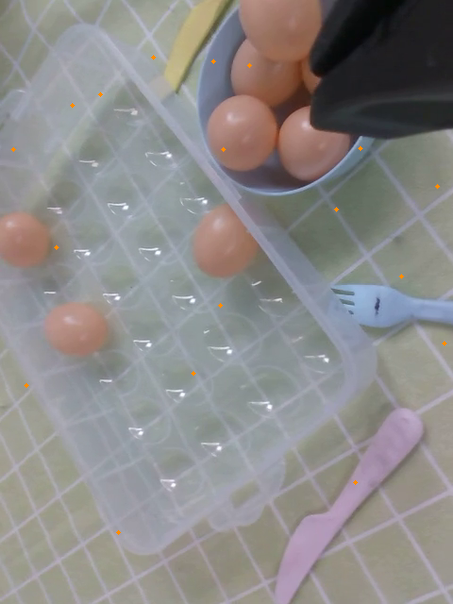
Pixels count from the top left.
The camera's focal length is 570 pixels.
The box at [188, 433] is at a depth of 44.5 centimetres.
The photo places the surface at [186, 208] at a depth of 43.3 centimetres.
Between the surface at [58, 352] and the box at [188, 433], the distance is 13.6 centimetres.
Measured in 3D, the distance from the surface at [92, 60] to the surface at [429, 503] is 40.0 centimetres.
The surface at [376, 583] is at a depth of 37.2 centimetres.
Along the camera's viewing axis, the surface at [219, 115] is 34.1 centimetres out.
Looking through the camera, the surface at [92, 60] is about 45.5 centimetres away.
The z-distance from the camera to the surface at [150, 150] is 44.7 centimetres.
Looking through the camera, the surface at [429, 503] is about 34.9 centimetres away.
